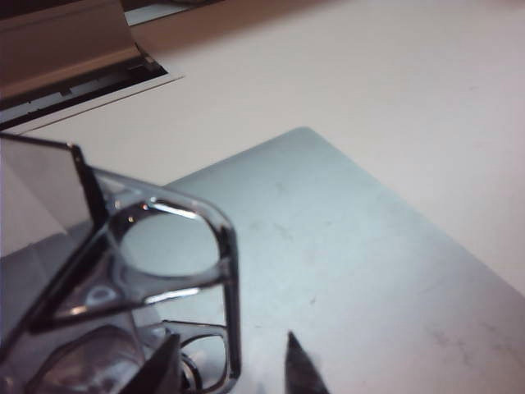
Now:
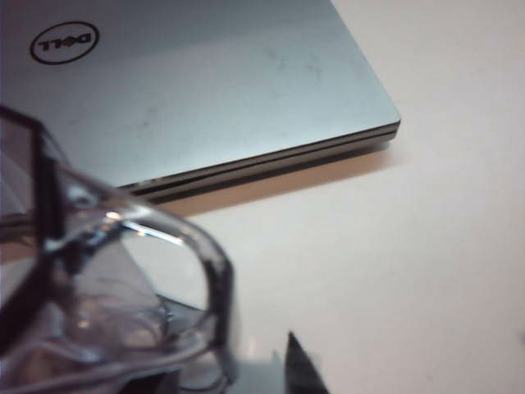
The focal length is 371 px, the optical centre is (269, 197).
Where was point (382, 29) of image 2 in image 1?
[485, 235]
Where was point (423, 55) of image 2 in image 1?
out of view
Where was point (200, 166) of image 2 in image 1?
out of view
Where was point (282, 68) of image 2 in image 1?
[466, 355]
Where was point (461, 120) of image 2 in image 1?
out of view
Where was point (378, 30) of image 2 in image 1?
[482, 237]
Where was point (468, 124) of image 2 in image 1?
out of view
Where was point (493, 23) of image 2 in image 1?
out of view
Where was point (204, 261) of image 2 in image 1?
moved
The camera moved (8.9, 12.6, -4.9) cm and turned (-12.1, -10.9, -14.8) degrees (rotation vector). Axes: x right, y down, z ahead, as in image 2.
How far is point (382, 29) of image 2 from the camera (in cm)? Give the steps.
Same point in image 1: (485, 235)
Lens distortion: small
With the camera's turn undone = (485, 235) rotated by (12.1, 10.9, 14.8) degrees = (578, 228)
Parallax in y = 228 - 29 = 199 px
Pixels from centre = 228 - 197 = 31 px
Depth = (focal length × move down - pixels from centre × move ahead) / parallax = (371 × 12.6 - 31 × (-4.9)) / 199 = (4674.6 - (-151.9)) / 199 = 4826.5 / 199 = 24.3 cm
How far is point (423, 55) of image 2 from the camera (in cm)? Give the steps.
Same point in image 1: out of view, so can't triangulate
Estimated depth ≈ 23.3 cm
